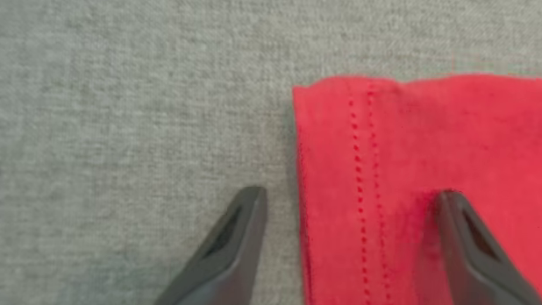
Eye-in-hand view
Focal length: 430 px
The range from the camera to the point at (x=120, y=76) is 0.10 m.
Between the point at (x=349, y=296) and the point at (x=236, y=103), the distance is 0.05 m.
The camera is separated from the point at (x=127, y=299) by 0.09 m.
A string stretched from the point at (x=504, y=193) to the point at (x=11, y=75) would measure 0.11 m.
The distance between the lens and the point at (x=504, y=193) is 0.10 m.
